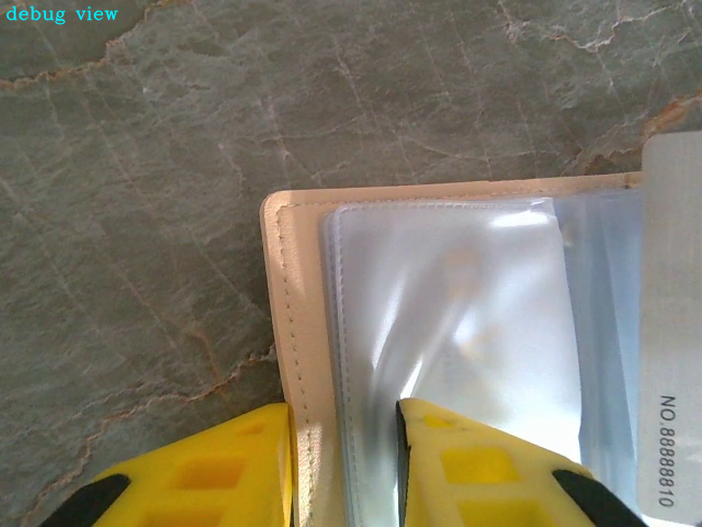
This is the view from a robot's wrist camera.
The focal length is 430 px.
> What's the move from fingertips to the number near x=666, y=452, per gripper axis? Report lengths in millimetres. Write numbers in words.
right: sixty-nine millimetres, down: six millimetres, back: two millimetres
